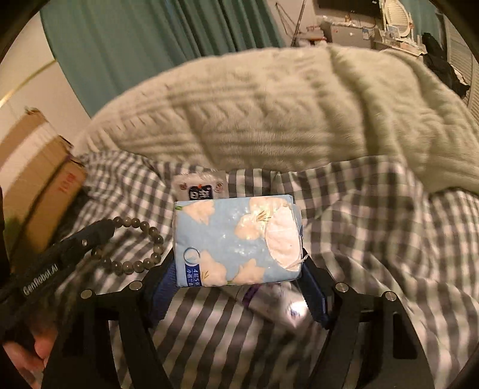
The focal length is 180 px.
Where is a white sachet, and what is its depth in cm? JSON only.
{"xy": [204, 186], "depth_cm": 19.7}
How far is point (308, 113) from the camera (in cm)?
15.1
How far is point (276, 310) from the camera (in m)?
0.125
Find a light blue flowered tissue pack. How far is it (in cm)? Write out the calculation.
Pixel: (233, 239)
Edge pixels: (236, 197), (241, 285)
Apparent size = sqrt((241 - 236)**2 + (285 - 197)**2) = 88 px
Actual size ~ 4.8 cm
Depth = focal length * actual size / apparent size = 180 * 4.8 / 88 = 9.8 cm
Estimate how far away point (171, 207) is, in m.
0.215
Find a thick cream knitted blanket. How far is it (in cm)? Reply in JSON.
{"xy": [284, 113], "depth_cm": 15.9}
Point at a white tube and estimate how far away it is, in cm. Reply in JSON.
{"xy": [278, 305], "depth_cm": 12.7}
